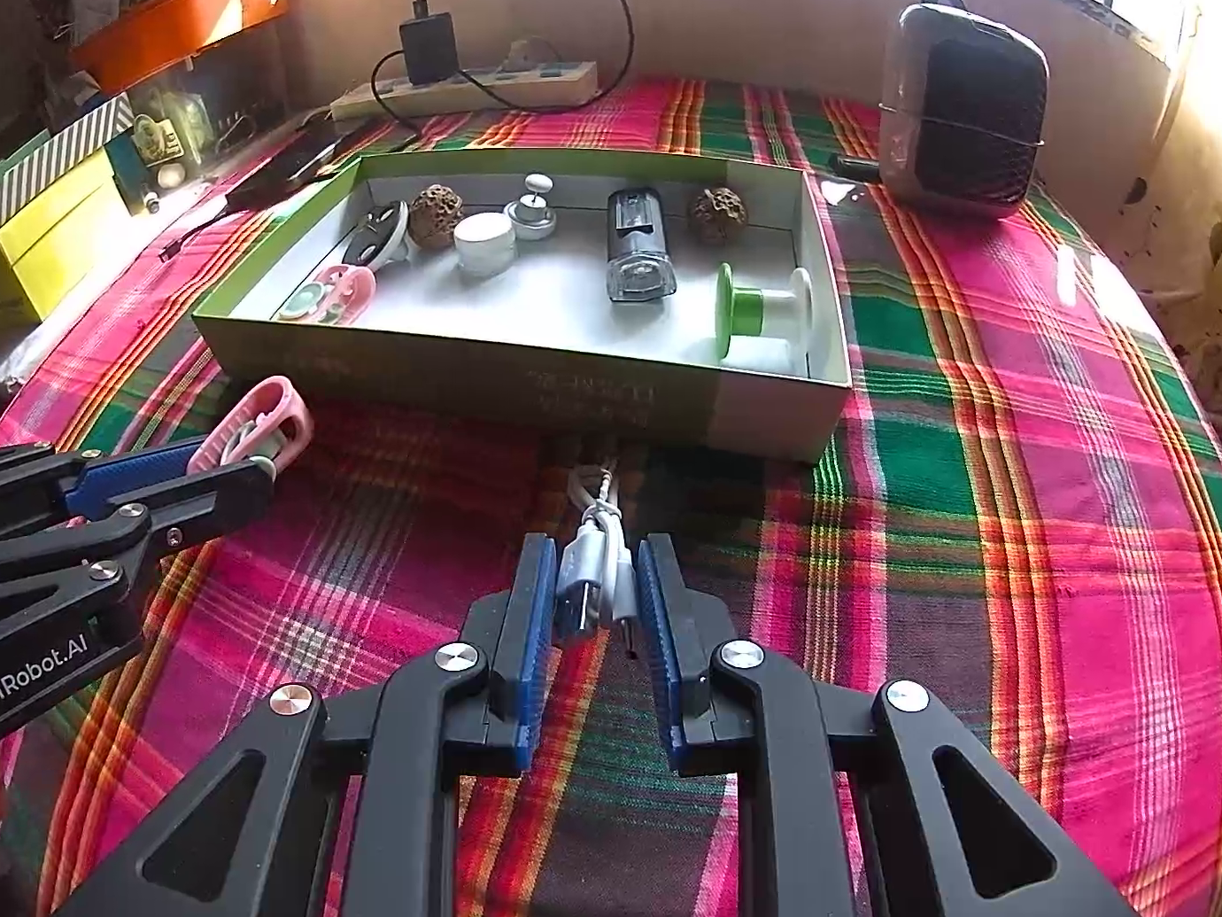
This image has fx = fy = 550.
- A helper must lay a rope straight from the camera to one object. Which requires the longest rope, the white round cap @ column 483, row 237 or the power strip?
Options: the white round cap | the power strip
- the power strip
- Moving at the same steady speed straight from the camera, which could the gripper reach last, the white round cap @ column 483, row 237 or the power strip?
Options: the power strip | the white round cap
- the power strip
